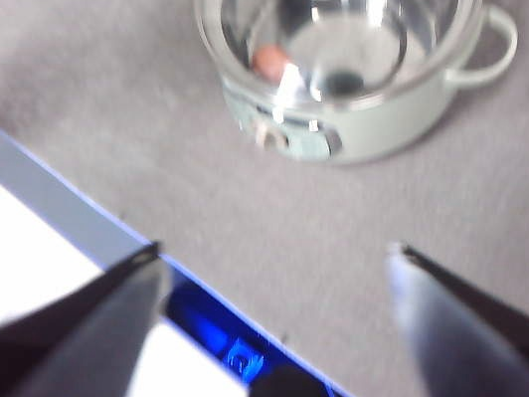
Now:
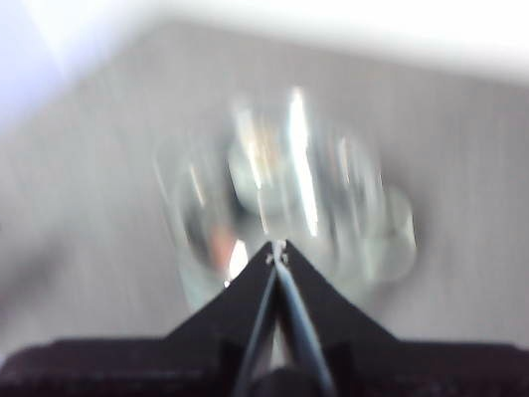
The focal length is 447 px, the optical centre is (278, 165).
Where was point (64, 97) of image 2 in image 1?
out of view
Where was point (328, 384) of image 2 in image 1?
on the gripper
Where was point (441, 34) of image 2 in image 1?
out of view
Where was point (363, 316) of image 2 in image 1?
on the gripper
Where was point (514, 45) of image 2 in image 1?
out of view
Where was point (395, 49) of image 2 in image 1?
out of view
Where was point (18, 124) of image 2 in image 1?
out of view
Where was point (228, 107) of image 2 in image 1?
out of view
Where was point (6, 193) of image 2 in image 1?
out of view
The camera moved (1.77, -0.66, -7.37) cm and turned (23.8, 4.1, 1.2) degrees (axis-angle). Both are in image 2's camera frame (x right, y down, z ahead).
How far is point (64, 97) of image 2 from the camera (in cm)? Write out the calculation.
Same point in image 1: out of view, so can't triangulate
Depth ≈ 88.0 cm
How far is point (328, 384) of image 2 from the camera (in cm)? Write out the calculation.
Same point in image 1: it moves with the camera, so can't triangulate
Depth ≈ 7.0 cm
